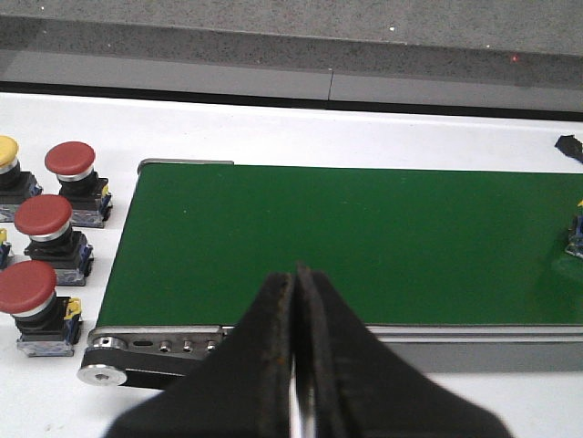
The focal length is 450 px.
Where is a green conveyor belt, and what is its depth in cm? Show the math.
Position in the image: (417, 246)
Endpoints: (120, 245), (565, 245)
Size in the image = 565 - 120 = 445 px
Physical size: about 33.0 cm
Depth = focal length * physical size / size in the image = 450 * 33.0 / 445 = 33.4 cm
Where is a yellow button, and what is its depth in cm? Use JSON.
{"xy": [9, 146], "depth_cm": 36.5}
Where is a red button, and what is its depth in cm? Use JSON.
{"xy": [27, 282], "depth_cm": 28.2}
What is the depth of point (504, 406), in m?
0.323
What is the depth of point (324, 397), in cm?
6.6
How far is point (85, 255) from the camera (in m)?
0.361
